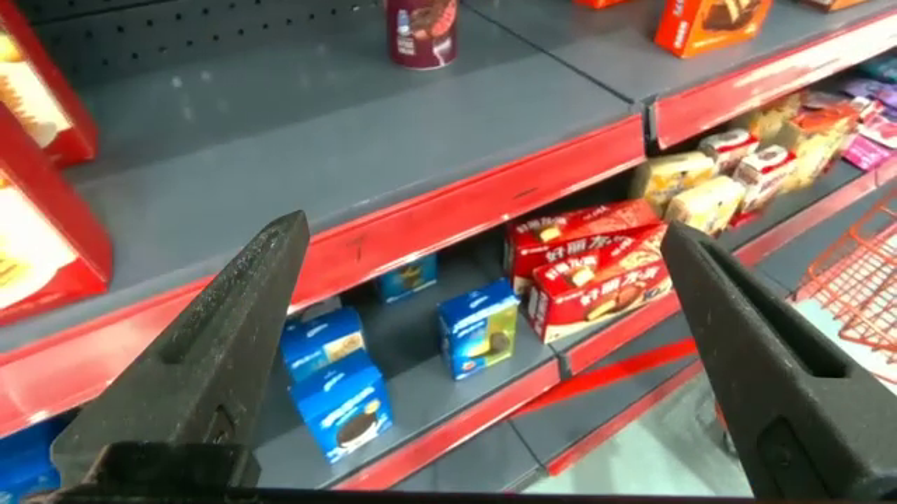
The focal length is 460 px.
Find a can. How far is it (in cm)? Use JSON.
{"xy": [422, 37], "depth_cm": 40.0}
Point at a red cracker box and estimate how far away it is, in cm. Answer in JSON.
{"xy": [547, 238], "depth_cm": 67.9}
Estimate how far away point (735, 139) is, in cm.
78.7
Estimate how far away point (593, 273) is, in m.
0.640
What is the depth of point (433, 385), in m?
0.648
